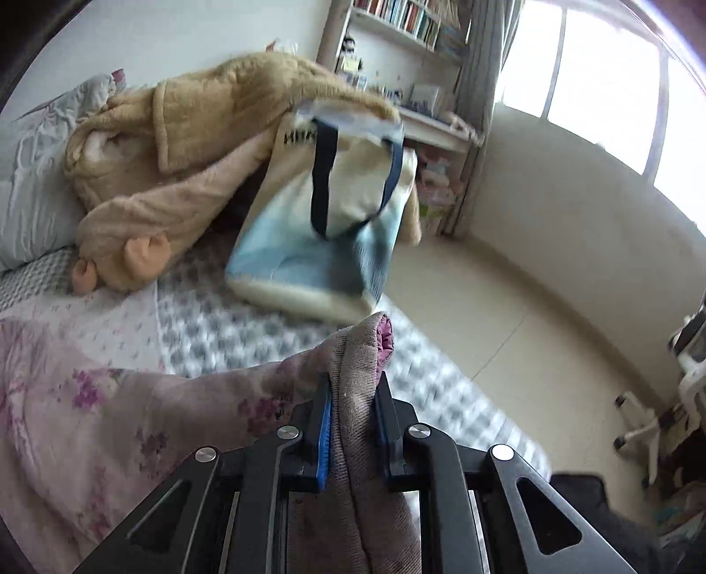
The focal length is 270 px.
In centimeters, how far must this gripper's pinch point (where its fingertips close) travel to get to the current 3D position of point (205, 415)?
10.3

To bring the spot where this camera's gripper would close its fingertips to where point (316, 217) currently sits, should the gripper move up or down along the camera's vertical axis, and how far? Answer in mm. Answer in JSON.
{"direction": "up", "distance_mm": 163}

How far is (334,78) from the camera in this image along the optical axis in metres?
0.42

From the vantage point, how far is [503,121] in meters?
1.18

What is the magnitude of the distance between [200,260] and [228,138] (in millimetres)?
262

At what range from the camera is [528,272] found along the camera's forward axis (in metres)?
1.39

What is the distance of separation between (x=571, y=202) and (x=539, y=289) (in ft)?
1.84

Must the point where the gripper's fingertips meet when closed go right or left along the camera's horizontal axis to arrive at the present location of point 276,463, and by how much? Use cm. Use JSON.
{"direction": "left", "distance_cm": 2.2}

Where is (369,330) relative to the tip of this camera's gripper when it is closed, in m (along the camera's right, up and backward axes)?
(0.005, 0.026, 0.012)

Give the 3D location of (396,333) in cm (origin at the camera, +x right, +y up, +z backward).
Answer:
(6.2, -3.9, -39.1)

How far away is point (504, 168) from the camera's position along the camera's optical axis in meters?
1.29

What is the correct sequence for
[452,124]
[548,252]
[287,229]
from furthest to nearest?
[548,252], [452,124], [287,229]

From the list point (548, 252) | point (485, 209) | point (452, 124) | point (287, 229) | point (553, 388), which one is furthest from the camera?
point (485, 209)

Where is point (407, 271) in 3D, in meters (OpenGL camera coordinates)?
(0.265, 0.172, -1.320)

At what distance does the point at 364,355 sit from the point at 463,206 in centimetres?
176.8

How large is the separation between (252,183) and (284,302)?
249 millimetres

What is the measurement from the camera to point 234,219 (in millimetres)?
496

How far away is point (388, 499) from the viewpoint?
72 millimetres

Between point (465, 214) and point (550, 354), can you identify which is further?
point (465, 214)

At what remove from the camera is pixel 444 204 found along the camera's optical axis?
1.50 meters

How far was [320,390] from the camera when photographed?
99 mm

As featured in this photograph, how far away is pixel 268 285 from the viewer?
34.6 centimetres

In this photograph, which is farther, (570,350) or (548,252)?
(548,252)

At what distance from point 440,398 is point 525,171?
152.4 centimetres

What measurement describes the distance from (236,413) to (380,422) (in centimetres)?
10.1

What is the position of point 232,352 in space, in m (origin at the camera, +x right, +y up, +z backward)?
(-0.145, -0.055, -0.300)

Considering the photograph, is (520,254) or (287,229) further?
(520,254)
